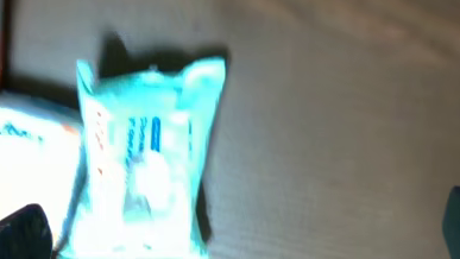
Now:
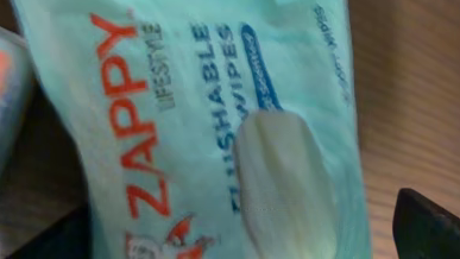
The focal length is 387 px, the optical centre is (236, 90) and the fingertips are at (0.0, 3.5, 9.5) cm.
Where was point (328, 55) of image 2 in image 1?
[188, 137]
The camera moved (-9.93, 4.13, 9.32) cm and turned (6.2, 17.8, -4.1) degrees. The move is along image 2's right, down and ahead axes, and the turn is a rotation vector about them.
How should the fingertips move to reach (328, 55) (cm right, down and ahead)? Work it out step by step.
Same point in image 1: (188, 137)
Lens distortion: small
Without the rotation = (188, 137) rotated by (-6.2, -17.8, 4.1) degrees = (49, 179)
Shift in x = 49 - 328 = -279 px
Pixels from centre = 49 - 236 = -187 px
Depth = (focal length × move right - pixels from centre × move ahead) / shift = (387 × (-9.93) - (-187) × 9.32) / (-279) = (-3842.91 - (-1742.84)) / (-279) = -2100.07 / (-279) = 7.5 cm
Right of the camera = (x - centre x) × depth / focal length = (328 - 236) × 7.5 / 387 = 1.8 cm
Down from the camera = (y - centre y) × depth / focal length = (55 - 90) × 7.5 / 387 = -0.7 cm
Offset = (right, down, depth) - fingertips = (1.8, -0.7, 7.5) - (0.0, 3.5, 9.5) = (1.8, -4.2, -2.0) cm
Is that point where the fingertips would close? no
